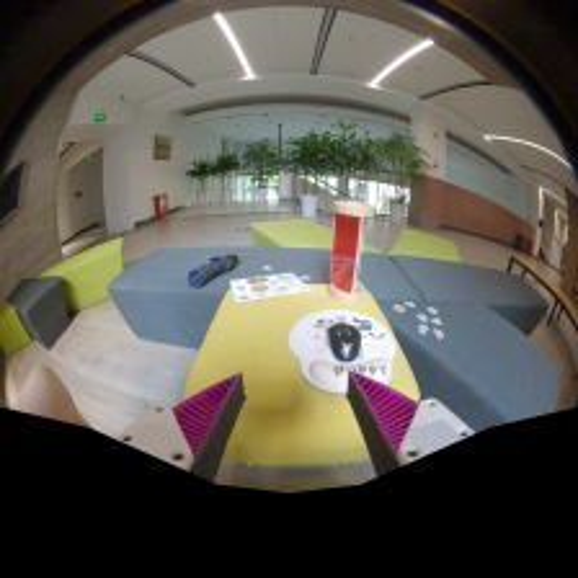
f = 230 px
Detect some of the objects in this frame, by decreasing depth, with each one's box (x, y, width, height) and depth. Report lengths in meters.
1. green potted plant: [186, 157, 28, 47]; 5.488 m
2. green potted plant: [240, 139, 39, 62]; 5.459 m
3. green potted plant: [214, 152, 26, 52]; 5.457 m
4. red fire extinguisher box: [152, 194, 16, 25]; 4.410 m
5. framed picture: [152, 134, 21, 26]; 4.190 m
6. green potted plant: [284, 132, 49, 85]; 3.545 m
7. green potted plant: [379, 132, 49, 90]; 3.438 m
8. green bench: [250, 219, 132, 34]; 1.389 m
9. green bench: [387, 230, 75, 33]; 1.353 m
10. white mouse pad: [289, 310, 108, 85]; 0.449 m
11. black computer mouse: [328, 323, 33, 38]; 0.399 m

